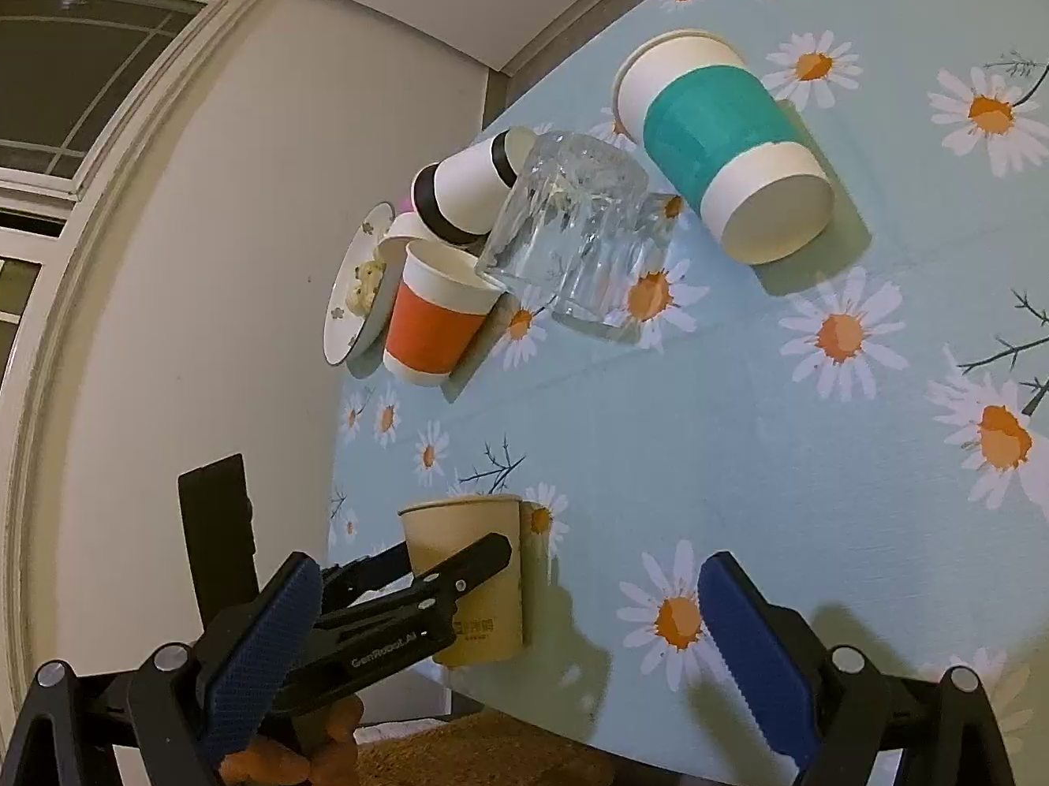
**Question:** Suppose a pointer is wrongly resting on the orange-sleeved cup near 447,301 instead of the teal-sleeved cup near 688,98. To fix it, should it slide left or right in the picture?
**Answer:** Right.

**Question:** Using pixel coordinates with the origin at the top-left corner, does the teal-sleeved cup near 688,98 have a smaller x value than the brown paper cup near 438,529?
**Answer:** No.

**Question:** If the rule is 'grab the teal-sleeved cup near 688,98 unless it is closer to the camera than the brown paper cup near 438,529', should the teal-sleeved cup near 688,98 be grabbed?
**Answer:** No.

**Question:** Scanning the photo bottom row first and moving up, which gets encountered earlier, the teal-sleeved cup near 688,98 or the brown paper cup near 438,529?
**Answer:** The brown paper cup.

